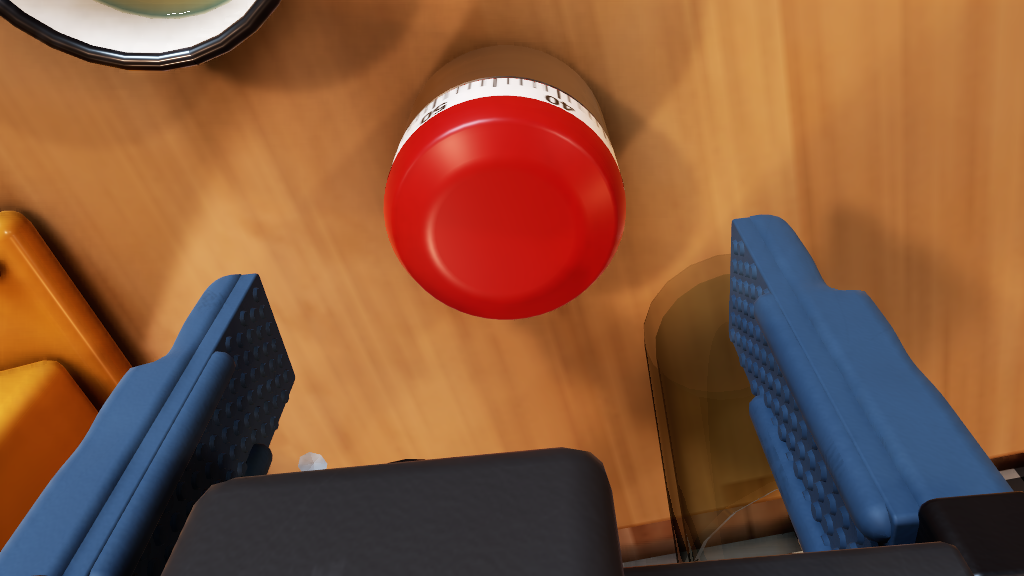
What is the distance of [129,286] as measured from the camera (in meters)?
0.266

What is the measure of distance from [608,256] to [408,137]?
0.191ft

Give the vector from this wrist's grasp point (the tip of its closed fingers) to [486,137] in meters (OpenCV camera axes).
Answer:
(-0.003, -0.038, 0.016)

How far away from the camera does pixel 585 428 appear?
301 mm

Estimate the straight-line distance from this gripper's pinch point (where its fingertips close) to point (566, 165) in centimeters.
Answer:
4.0

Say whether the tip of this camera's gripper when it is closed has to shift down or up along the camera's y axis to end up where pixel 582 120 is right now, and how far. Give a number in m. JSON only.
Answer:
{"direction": "up", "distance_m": 0.044}

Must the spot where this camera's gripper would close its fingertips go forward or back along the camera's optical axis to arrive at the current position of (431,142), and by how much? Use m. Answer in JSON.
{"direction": "forward", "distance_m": 0.019}

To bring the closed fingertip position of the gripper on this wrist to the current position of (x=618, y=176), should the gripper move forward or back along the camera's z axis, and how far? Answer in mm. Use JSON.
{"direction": "forward", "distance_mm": 28}

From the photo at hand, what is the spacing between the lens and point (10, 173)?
24.3 centimetres

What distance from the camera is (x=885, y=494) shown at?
3.43 inches

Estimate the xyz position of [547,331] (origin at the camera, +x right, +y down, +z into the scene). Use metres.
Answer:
(0.013, 0.016, 0.276)

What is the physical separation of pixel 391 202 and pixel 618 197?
5.6 cm

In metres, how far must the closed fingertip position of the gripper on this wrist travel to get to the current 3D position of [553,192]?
0.035

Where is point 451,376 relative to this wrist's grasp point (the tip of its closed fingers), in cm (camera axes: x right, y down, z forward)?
(-2.0, 3.1, 12.9)

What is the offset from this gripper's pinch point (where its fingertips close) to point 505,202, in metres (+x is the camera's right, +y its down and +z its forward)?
(0.001, -0.024, 0.022)

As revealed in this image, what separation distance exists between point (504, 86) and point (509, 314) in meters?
0.059

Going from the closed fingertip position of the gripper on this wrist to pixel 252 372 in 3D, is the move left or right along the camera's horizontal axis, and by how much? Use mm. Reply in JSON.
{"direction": "left", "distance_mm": 47}

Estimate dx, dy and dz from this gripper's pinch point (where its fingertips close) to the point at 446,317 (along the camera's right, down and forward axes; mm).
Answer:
(-21, 8, 115)

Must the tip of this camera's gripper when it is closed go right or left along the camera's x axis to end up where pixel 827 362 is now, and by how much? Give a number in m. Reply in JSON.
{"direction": "right", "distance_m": 0.048}

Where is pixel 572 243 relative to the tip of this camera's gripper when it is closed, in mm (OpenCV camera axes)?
(18, -14, 28)
